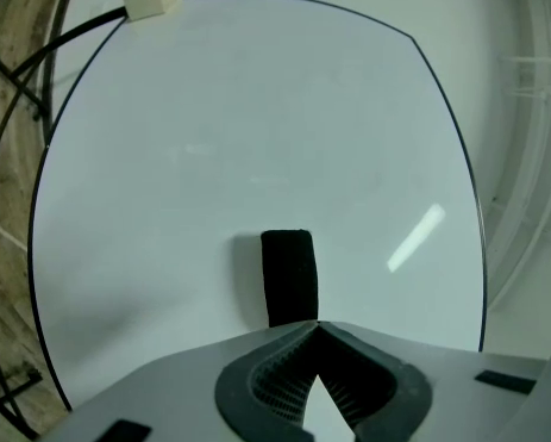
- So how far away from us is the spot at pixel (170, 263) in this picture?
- 193 mm
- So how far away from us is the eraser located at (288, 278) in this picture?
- 166 mm
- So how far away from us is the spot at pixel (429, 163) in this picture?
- 248 mm
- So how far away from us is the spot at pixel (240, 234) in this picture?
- 204 mm
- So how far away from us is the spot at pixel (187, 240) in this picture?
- 199 mm
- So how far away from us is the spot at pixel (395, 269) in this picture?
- 209 mm
